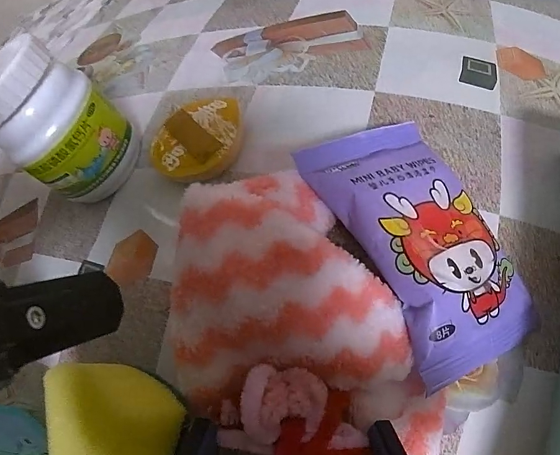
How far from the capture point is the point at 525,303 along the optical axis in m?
0.115

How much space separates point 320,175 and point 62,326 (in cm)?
10.0

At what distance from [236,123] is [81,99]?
0.079 meters

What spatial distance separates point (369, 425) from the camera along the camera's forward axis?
0.101 m

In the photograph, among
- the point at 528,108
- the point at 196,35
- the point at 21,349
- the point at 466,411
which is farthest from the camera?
the point at 196,35

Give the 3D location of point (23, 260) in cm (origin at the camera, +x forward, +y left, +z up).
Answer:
(21.3, 17.0, -1.1)

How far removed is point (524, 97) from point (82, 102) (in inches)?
8.75

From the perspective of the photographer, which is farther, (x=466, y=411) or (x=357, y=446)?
(x=466, y=411)

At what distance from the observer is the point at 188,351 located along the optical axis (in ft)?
0.359

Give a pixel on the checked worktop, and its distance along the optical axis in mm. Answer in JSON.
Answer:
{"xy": [437, 20], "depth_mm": 208}

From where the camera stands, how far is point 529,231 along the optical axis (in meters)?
0.140

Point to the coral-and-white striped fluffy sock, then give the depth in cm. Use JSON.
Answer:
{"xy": [269, 287], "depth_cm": 10.3}

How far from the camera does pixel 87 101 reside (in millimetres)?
166

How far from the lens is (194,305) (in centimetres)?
10.8

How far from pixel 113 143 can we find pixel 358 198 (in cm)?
13.4

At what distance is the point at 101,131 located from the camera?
17.8cm

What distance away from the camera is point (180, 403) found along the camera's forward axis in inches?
4.29

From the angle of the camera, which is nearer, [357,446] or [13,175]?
[357,446]

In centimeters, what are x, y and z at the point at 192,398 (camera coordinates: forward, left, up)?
(11.1, 2.8, -5.4)
